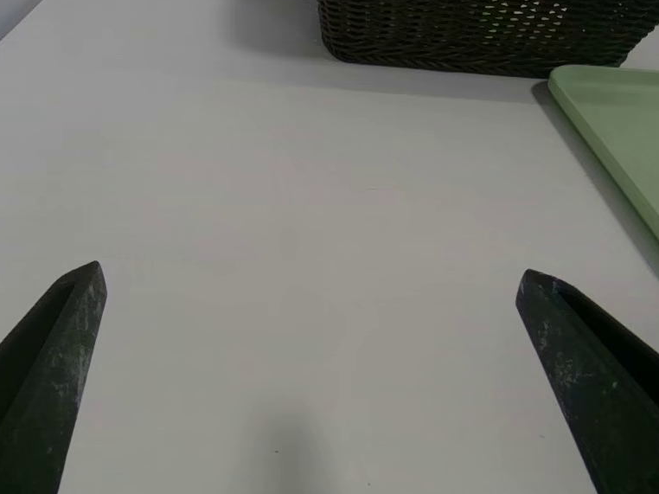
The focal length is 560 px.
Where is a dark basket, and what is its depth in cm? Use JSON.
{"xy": [515, 29], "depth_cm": 40.7}
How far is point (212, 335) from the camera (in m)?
0.232
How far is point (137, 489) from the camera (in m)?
0.182
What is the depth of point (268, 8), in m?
0.530
